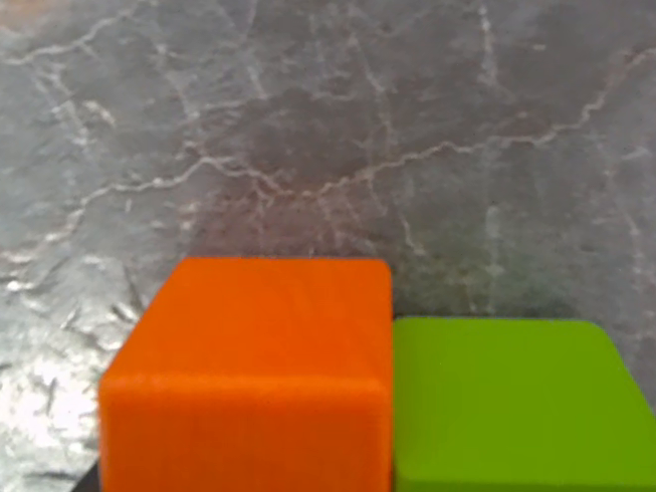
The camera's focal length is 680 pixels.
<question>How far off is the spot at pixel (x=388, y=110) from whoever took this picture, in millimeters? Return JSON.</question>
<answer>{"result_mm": 93}</answer>
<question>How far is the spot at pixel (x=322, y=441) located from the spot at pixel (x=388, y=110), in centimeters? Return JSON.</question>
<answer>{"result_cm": 4.1}</answer>
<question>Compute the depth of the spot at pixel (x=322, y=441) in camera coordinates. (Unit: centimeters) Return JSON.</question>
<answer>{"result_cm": 7.3}</answer>
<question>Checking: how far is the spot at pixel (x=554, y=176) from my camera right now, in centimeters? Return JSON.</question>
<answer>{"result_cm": 9.6}</answer>
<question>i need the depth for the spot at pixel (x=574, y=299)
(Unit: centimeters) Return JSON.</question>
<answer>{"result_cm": 10.2}</answer>
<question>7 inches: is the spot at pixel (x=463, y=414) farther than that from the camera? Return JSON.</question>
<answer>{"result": false}</answer>
